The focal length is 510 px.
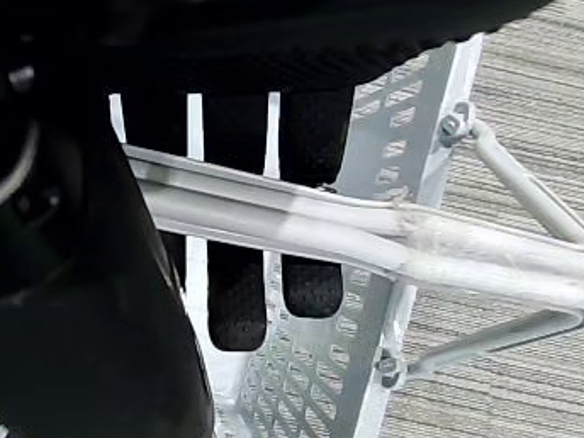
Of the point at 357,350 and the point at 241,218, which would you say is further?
the point at 357,350

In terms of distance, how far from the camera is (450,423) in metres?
0.61

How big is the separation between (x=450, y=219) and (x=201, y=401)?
0.215 ft

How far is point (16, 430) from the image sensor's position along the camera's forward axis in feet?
0.23

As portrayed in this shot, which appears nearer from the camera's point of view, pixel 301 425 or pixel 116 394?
pixel 116 394

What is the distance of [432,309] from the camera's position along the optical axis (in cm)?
65.5

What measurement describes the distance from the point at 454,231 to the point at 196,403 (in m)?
0.07

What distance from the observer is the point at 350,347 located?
0.28 m

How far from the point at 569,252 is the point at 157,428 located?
3.97 inches

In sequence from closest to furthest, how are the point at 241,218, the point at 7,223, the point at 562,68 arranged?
1. the point at 7,223
2. the point at 241,218
3. the point at 562,68

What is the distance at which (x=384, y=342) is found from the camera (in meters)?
0.26

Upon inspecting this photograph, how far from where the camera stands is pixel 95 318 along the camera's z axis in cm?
6.1

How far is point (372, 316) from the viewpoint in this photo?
0.26 meters

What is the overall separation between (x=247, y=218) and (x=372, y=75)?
0.04 meters

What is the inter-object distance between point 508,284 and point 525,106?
720mm

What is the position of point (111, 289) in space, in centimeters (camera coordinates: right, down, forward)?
(-2.3, 0.9, 6.1)

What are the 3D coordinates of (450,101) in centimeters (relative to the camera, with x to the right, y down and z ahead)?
(6.9, -5.2, 25.2)

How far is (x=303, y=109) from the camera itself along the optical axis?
4.78 inches

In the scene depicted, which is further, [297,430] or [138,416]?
[297,430]

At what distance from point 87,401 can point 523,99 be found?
0.81 metres

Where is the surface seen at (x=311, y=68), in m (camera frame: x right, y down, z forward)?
(0.002, -0.020, 0.072)

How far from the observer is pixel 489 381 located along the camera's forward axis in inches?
25.28

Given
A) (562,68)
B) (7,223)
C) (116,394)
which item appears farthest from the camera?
(562,68)
